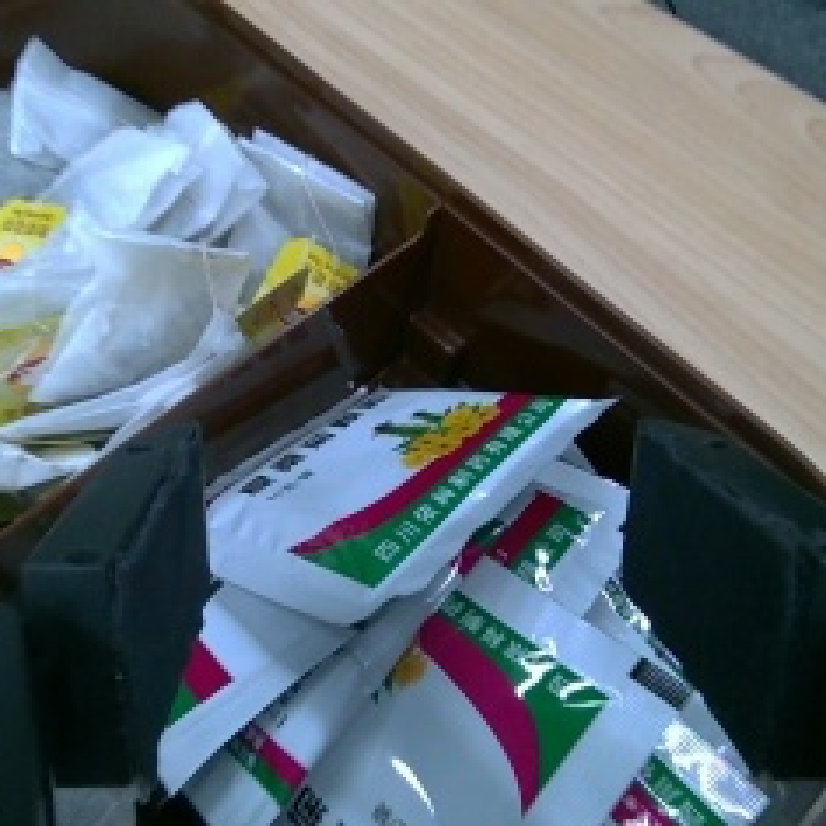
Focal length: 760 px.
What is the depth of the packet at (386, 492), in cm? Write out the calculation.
Real span ≈ 7.1 cm
Edges: (245, 586), (531, 396)
Span in pixels = √((531 - 245)² + (586 - 396)²) = 343 px
Depth = focal length · real span / span in pixels = 760 · 7.1 / 343 = 15.7 cm
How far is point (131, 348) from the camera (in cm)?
17.0
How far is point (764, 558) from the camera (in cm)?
7.3
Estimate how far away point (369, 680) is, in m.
0.13
